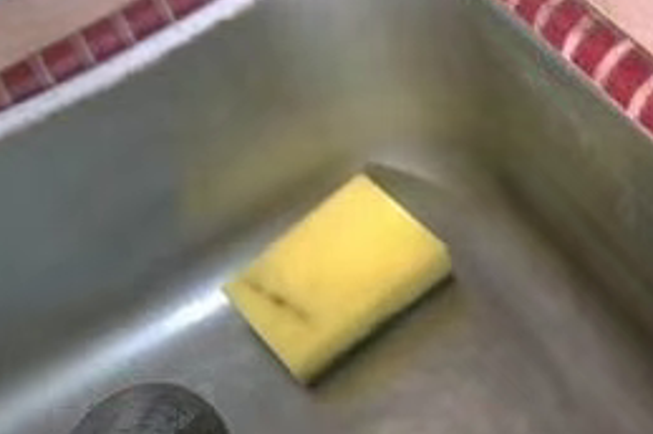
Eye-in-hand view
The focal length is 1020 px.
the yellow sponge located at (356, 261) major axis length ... 3.7 inches.
